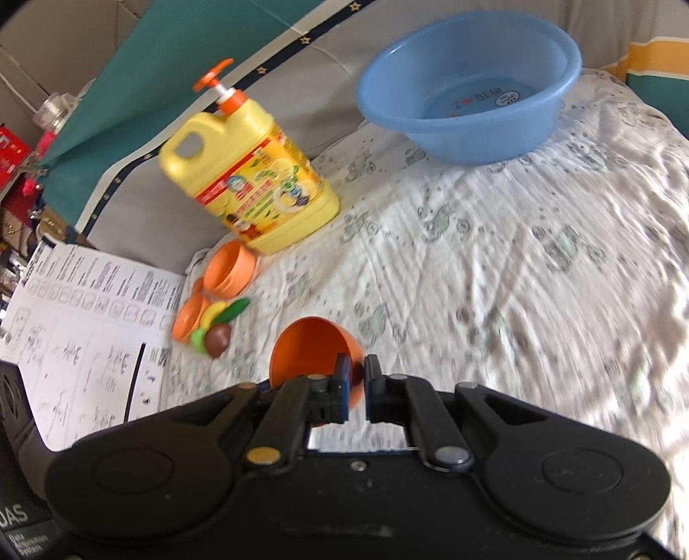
- the depth at point (604,393) (centimetres)? No need to be exact.
= 16
- Is it point (598,139) or point (85,315) that's closer to the camera?
= point (598,139)
- The printed instruction sheet located at (87,323) — depth (centimetres)? No need to be exact.
= 51
- What's the length of the vector from the printed instruction sheet located at (87,323) to point (604,393) (centimetres)? No need to be exact.
= 84
- Let me check the distance from point (218,225) to point (284,312). (in centimetres) No need to be exact.
= 34
- What distance separates point (265,197) from the camera (centimetres)? No need to be exact.
= 38
- Which is nearer to the camera, would you say: point (131,350) or point (284,312)?
= point (284,312)
- Estimate, in the real 3D scene, the distance from point (265,197) to point (85,315). (in centimetres) No need to be exact.
= 54
